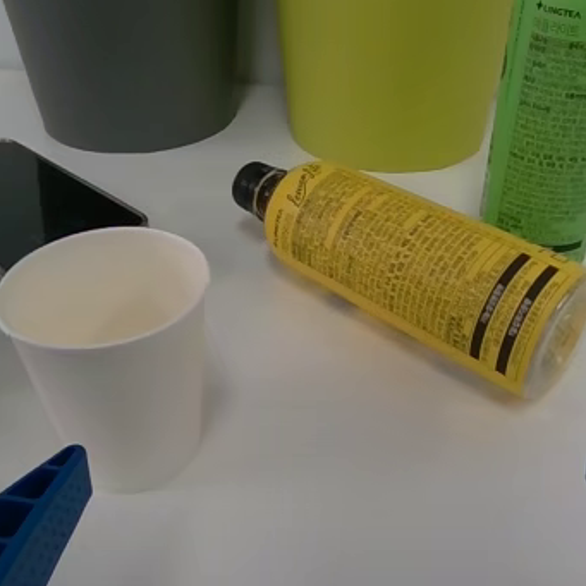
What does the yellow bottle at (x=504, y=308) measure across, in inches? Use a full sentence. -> To grasp the yellow bottle at (x=504, y=308), the gripper must open about 2.4 inches.
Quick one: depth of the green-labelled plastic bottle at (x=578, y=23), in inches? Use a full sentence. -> The green-labelled plastic bottle at (x=578, y=23) appears at a camera distance of 11.8 inches.
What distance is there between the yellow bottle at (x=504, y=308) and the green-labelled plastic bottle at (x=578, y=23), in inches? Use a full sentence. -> In the real scene, the yellow bottle at (x=504, y=308) and the green-labelled plastic bottle at (x=578, y=23) are separated by 5.2 inches, point to point.
